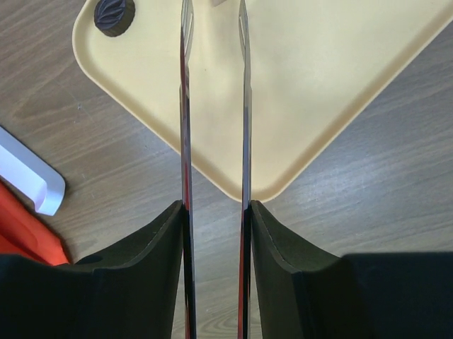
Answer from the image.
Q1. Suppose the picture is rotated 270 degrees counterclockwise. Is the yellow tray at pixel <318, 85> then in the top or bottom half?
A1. bottom

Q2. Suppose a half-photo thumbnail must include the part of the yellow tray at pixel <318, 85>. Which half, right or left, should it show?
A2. right

